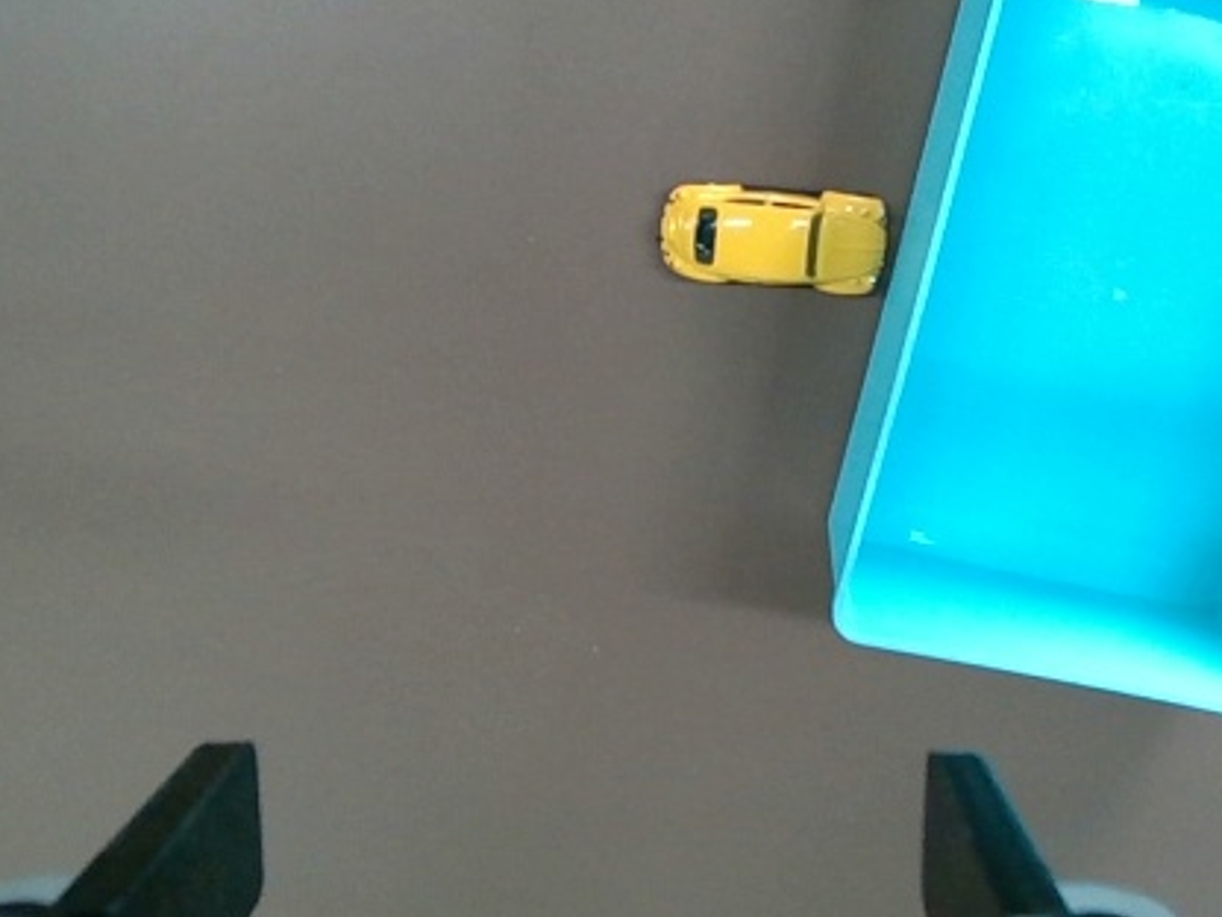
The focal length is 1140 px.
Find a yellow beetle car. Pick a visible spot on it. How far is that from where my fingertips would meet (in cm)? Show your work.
Where the fingertips would meet: at (601, 777), depth ~ 16.4 cm
Yellow beetle car: at (738, 233), depth ~ 52.4 cm
Ahead = object depth - fingertip depth = 52.4 - 16.4 = 36.0 cm
Right of the fingertips ~ 3.9 cm
Down from the fingertips ~ -11.9 cm
Distance = sqrt(ahead**2 + right**2 + down**2) = sqrt(36.0**2 + 3.9**2 + (-11.9)**2) = 38.1 cm
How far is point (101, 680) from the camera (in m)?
0.602
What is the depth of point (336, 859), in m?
0.625
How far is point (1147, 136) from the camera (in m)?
0.544
